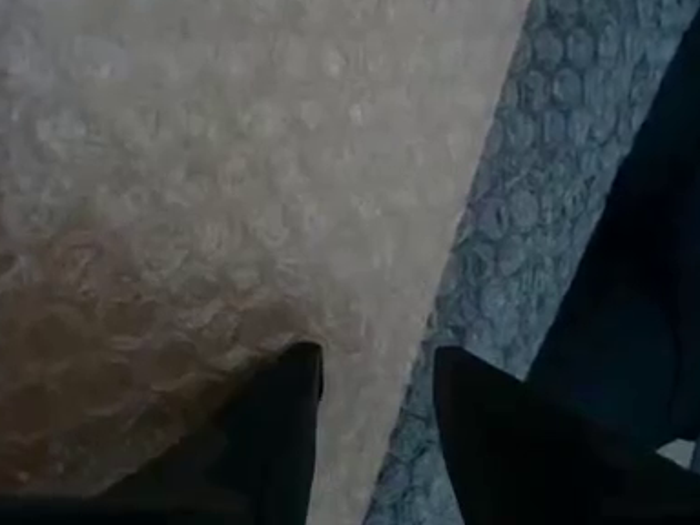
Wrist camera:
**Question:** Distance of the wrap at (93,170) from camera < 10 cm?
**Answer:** yes

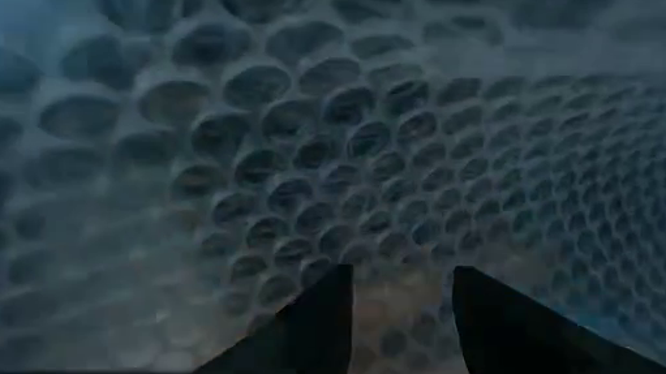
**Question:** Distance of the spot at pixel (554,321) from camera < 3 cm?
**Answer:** no

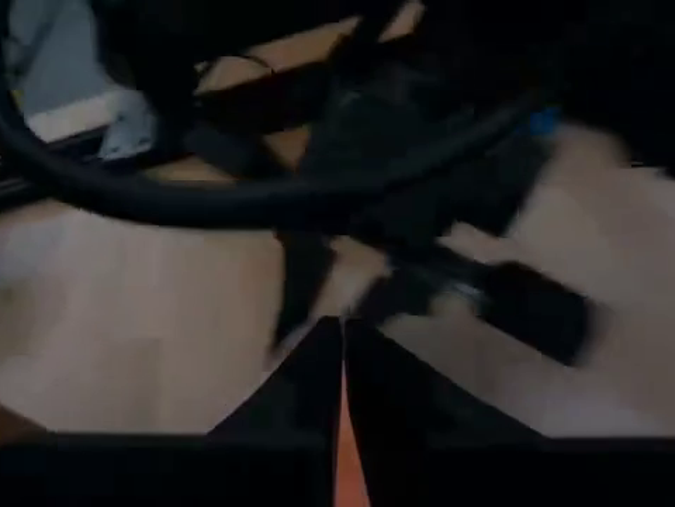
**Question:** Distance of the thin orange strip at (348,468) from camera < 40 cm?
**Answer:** yes

